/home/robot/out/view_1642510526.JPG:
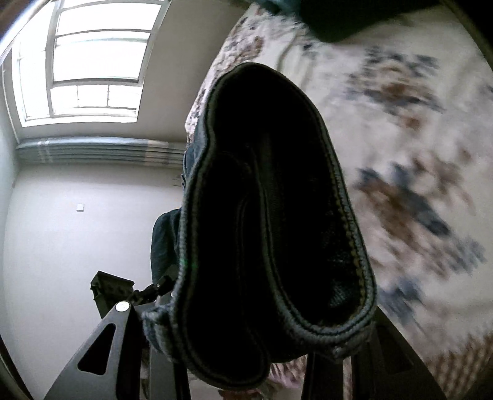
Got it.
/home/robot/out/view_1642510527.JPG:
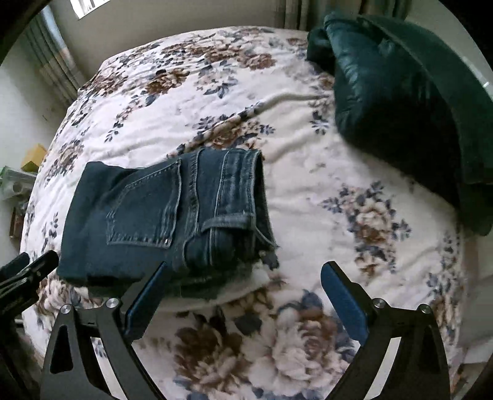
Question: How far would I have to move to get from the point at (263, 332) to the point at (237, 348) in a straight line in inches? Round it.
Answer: ~2 inches

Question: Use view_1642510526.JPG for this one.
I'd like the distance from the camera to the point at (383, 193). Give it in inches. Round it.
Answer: ~6 inches

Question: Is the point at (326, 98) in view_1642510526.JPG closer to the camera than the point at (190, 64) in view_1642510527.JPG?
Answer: yes

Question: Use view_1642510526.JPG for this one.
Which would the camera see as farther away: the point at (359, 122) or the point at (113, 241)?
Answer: the point at (113, 241)

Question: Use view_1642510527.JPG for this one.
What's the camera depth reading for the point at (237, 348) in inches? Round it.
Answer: ~8 inches

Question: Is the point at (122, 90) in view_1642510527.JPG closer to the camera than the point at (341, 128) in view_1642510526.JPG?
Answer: no

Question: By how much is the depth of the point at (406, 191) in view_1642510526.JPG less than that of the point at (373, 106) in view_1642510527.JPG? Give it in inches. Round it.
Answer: 5 inches

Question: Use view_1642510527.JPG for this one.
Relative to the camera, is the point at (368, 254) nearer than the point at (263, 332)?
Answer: no

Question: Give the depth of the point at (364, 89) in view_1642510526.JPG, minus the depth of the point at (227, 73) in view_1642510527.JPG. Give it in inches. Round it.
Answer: -11 inches

